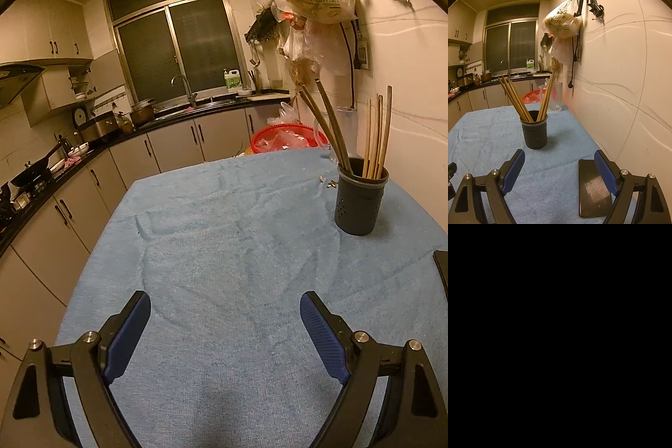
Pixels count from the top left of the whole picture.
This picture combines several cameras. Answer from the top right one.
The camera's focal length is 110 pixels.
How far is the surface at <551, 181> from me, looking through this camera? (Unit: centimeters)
It's 21.3 centimeters away.

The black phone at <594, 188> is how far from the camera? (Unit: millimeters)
187 millimeters, roughly.

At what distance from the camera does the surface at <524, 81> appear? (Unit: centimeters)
144.8 centimeters or so.

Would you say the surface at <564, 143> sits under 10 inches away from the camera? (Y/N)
N

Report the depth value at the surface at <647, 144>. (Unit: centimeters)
The camera is 22.7 centimeters from the surface at <647, 144>.

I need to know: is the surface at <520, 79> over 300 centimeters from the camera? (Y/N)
N

